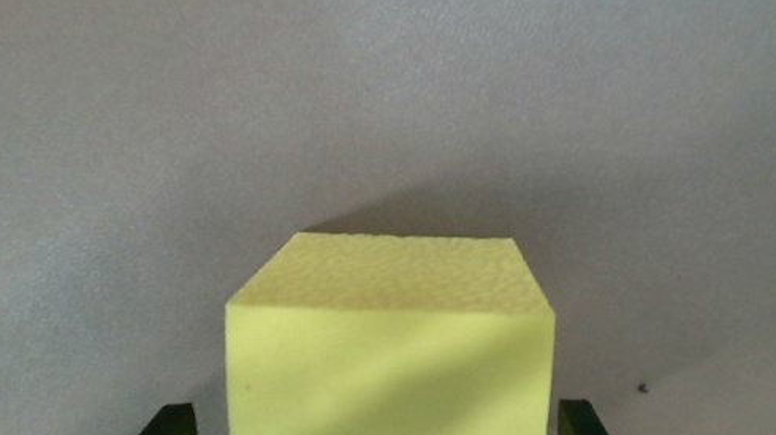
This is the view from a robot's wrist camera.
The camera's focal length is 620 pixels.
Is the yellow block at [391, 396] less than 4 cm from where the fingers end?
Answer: no
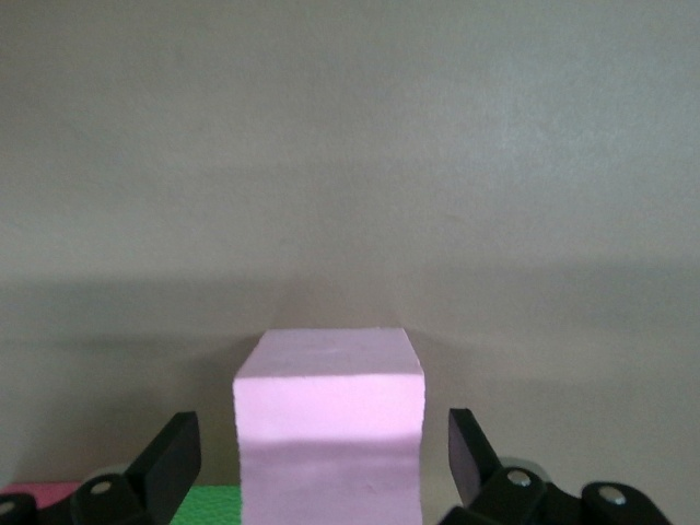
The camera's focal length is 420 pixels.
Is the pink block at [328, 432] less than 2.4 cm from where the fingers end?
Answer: no
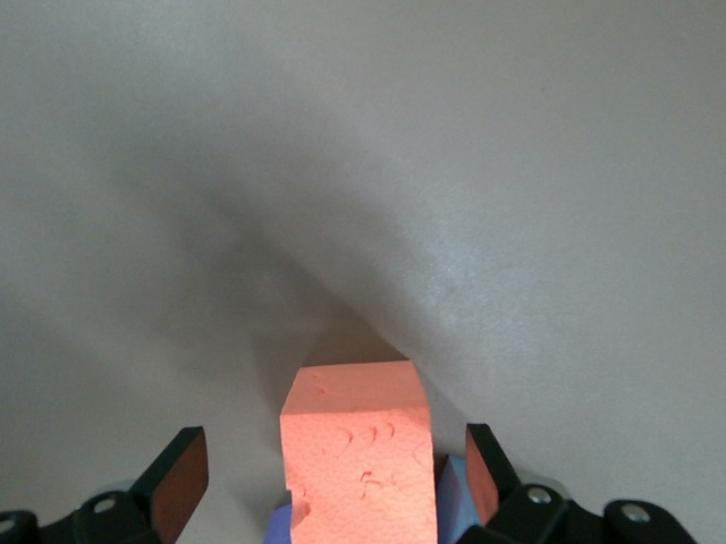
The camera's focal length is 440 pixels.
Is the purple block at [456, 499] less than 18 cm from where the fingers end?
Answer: yes
